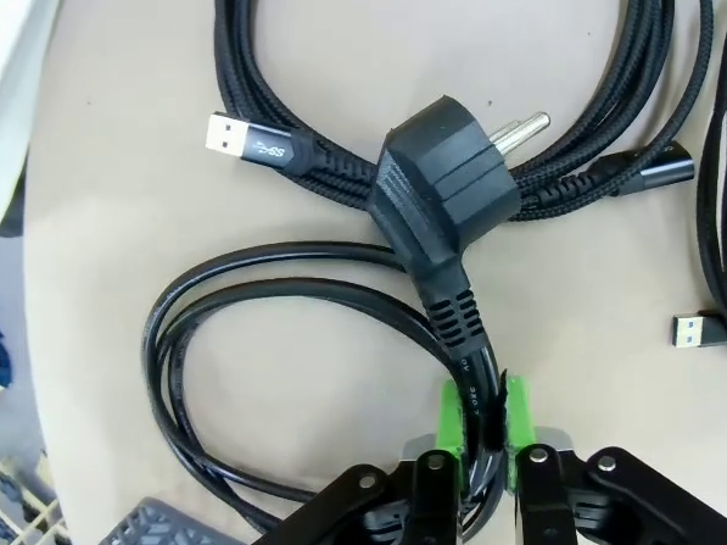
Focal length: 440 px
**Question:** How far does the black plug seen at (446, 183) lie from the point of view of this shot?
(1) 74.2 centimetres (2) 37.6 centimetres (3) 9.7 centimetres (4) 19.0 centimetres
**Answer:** (3)

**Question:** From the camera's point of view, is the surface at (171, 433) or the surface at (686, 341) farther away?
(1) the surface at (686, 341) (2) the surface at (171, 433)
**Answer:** (2)

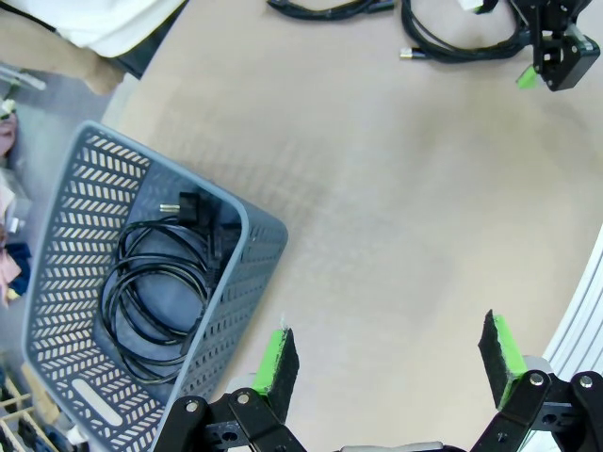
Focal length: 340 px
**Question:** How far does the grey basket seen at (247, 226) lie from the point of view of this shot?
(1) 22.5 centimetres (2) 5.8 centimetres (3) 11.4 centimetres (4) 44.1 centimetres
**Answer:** (1)

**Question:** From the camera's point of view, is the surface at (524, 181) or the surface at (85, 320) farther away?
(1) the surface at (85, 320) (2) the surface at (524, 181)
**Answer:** (1)

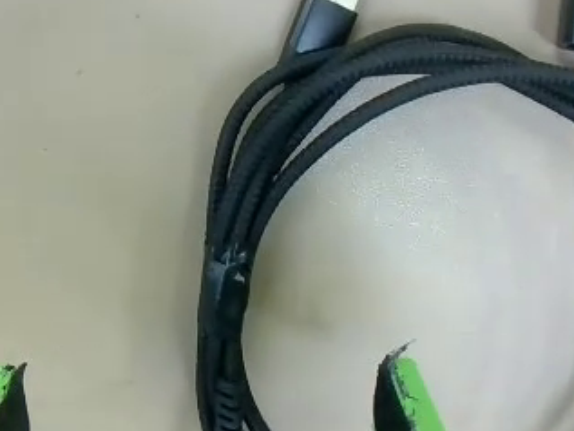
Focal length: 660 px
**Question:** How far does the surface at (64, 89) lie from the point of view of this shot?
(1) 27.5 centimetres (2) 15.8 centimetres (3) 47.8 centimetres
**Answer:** (2)

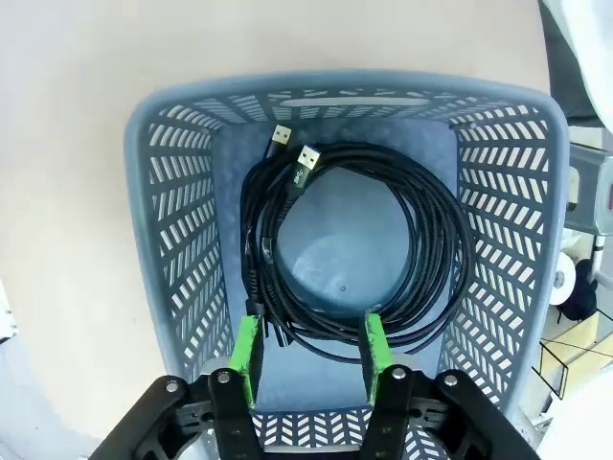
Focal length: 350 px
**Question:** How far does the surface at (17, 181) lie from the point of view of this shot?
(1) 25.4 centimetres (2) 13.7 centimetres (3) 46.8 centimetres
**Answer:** (1)

